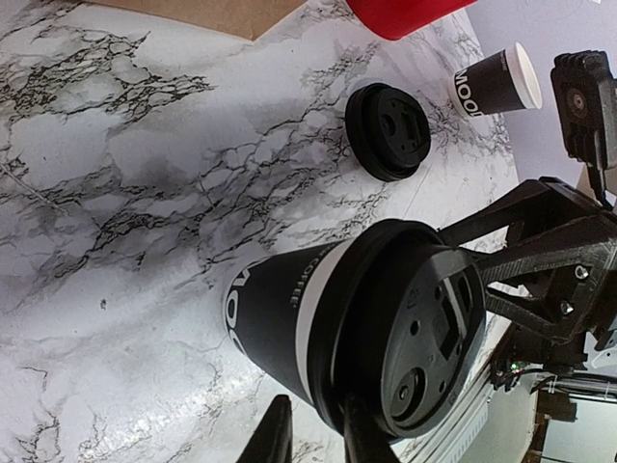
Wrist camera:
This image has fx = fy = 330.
1. If you measured from the camera, would the point at (163, 132) or the point at (301, 69) be closer?
[A] the point at (163, 132)
[B] the point at (301, 69)
[A]
2. Okay, the point at (270, 53) versus the point at (593, 233): which one's closer to the camera?
[A] the point at (593, 233)
[B] the point at (270, 53)
[A]
3. distance from camera to the point at (539, 280)?
[A] 47cm
[B] 28cm
[C] 16cm
[C]
4. Measure the point at (163, 132) to the point at (593, 233), straight line.
[A] 150cm
[B] 23cm
[C] 80cm
[D] 43cm
[B]
